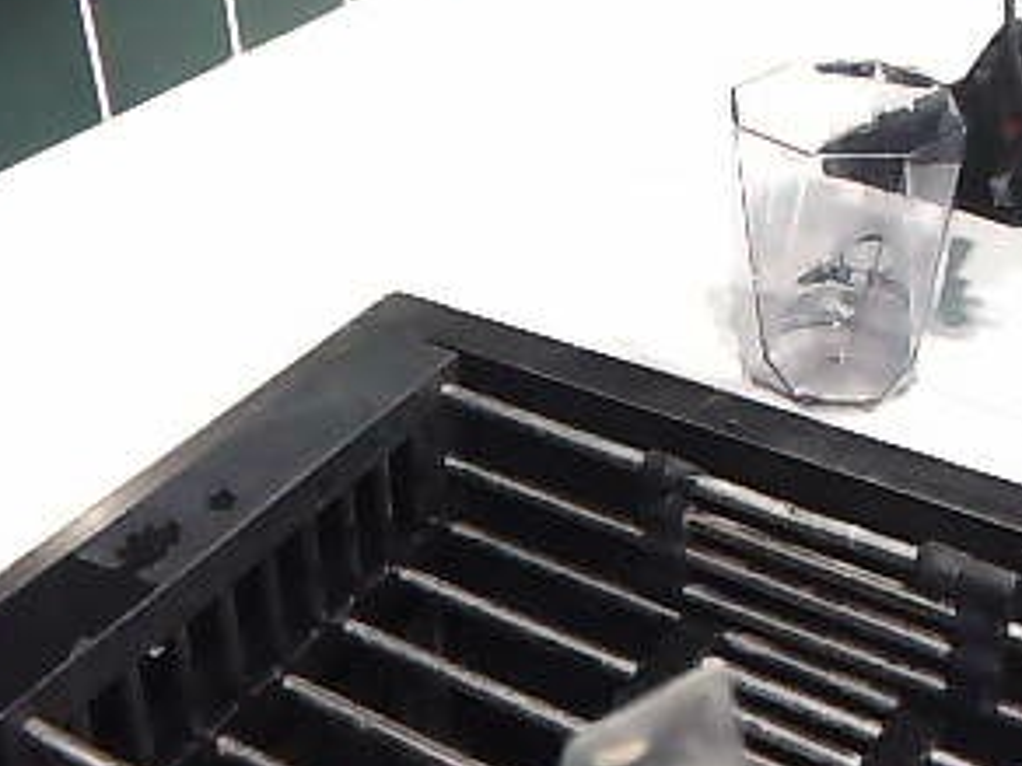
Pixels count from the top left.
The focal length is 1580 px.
Relative to the black slatted rack at column 677, row 631, tell me if the mug at column 841, row 232 is right or left in the image.
(a) right
(b) left
a
Image question: is the black slatted rack at column 677, row 631 up or down from the mug at column 841, row 232?
(a) up
(b) down
b
Hey, can you tell me if the mug at column 841, row 232 is narrower than 4 centimetres?
(a) No
(b) Yes
a
